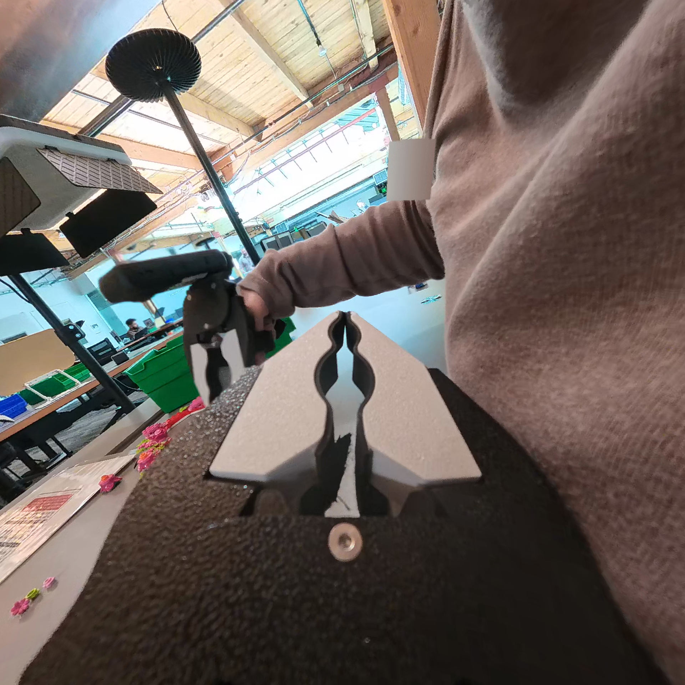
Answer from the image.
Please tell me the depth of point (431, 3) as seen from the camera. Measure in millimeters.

1191 mm

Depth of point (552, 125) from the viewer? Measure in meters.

0.085 m

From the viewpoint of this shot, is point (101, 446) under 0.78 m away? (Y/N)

Y

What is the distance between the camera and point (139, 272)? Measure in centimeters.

23.1 cm

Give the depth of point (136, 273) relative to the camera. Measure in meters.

0.230 m

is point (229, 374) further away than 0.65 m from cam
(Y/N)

N

